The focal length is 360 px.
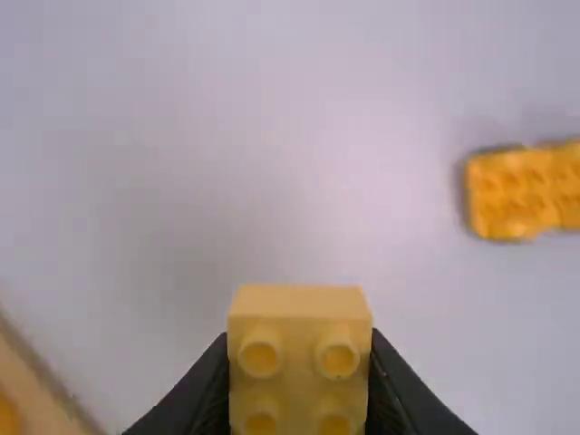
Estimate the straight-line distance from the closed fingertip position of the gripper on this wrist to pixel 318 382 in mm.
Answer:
16

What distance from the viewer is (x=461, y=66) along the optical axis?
0.782 feet

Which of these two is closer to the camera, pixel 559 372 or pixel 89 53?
pixel 89 53

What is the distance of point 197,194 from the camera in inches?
9.53

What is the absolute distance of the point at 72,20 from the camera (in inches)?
9.09

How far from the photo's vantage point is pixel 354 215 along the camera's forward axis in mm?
246

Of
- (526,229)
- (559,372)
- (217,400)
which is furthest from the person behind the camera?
(559,372)

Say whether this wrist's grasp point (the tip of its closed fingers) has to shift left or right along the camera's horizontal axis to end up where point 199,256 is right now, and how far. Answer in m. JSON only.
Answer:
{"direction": "left", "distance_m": 0.069}

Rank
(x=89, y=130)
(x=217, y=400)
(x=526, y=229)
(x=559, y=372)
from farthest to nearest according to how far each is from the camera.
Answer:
(x=559, y=372), (x=89, y=130), (x=526, y=229), (x=217, y=400)

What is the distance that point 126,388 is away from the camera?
0.252m

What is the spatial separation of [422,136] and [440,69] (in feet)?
0.152

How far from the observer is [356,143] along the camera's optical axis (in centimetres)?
24.2

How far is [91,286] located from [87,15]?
0.597 feet

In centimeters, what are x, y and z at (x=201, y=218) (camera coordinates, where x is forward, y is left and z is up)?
(24.4, 6.6, 0.1)

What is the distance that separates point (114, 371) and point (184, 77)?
21.1 cm

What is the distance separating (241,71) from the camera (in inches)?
9.29

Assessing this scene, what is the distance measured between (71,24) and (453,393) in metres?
0.370

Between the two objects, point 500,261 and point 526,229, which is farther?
point 500,261

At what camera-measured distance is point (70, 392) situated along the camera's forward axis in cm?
25.1

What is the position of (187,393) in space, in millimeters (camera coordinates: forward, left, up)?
(62, 19, -30)

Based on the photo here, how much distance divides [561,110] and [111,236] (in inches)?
12.73

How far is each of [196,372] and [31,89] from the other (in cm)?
25.7

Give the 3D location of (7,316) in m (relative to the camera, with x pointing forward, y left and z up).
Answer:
(0.246, 0.203, -0.067)

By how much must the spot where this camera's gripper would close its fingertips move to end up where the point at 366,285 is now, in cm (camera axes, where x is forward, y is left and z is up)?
(15.6, -4.8, -1.1)

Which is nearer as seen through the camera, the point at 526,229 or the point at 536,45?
the point at 526,229

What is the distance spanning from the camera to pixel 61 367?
0.250m

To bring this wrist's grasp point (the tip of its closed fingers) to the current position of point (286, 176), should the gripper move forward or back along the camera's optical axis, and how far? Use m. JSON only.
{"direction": "forward", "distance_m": 0.148}
